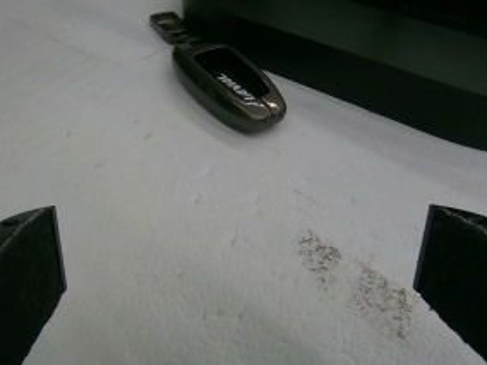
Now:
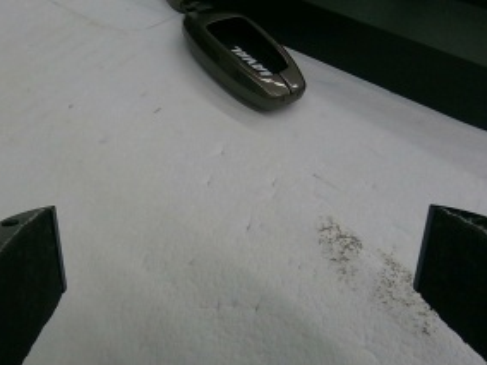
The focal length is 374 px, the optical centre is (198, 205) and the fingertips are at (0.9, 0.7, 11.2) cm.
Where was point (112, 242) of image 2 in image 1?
[106, 258]
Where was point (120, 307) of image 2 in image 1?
[113, 318]
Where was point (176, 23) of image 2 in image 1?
[167, 54]
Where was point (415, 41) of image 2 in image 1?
[387, 65]
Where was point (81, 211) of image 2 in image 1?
[77, 231]
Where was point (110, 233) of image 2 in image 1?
[104, 250]
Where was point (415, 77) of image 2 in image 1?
[390, 97]
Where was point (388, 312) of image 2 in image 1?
[365, 317]
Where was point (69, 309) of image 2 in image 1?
[65, 320]
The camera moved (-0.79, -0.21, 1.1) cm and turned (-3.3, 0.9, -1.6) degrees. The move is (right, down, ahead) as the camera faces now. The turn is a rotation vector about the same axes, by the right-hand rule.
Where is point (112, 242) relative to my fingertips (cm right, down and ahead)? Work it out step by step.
Same point in image 1: (106, 258)
Lens distortion: small
Without the rotation = (106, 258) rotated by (3.3, -0.9, 1.6) degrees = (99, 234)
Shift in x = 99 - 112 = -13 px
Pixels from centre = 99 - 198 = -99 px
Depth = (focal length * move right - pixels from centre * move ahead) / shift = (374 * (-0.79) - (-99) * 1.1) / (-13) = (-295.46 - (-108.9)) / (-13) = -186.56 / (-13) = 14.4 cm
Right of the camera = (x - centre x) * depth / focal length = (112 - 198) * 14.4 / 374 = -3.3 cm
Down from the camera = (y - centre y) * depth / focal length = (242 - 205) * 14.4 / 374 = 1.4 cm
From the fingertips = (right, down, depth) - fingertips = (-3.3, 1.4, 14.4) - (0.9, 0.7, 11.2) = (-4.2, 0.7, 3.2) cm
Is that point where the fingertips would close? no
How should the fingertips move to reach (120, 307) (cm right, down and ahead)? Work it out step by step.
Same point in image 1: (113, 318)
Lens distortion: small
Without the rotation = (113, 318) rotated by (3.3, -0.9, 1.6) degrees = (105, 293)
Shift in x = 105 - 120 = -15 px
Pixels from centre = 105 - 198 = -93 px
Depth = (focal length * move right - pixels from centre * move ahead) / shift = (374 * (-0.79) - (-93) * 1.1) / (-15) = (-295.46 - (-102.3)) / (-15) = -193.16 / (-15) = 12.9 cm
Right of the camera = (x - centre x) * depth / focal length = (120 - 198) * 12.9 / 374 = -2.7 cm
Down from the camera = (y - centre y) * depth / focal length = (307 - 205) * 12.9 / 374 = 3.5 cm
From the fingertips = (right, down, depth) - fingertips = (-2.7, 3.5, 12.9) - (0.9, 0.7, 11.2) = (-3.6, 2.8, 1.7) cm
Is that point where the fingertips would close? no
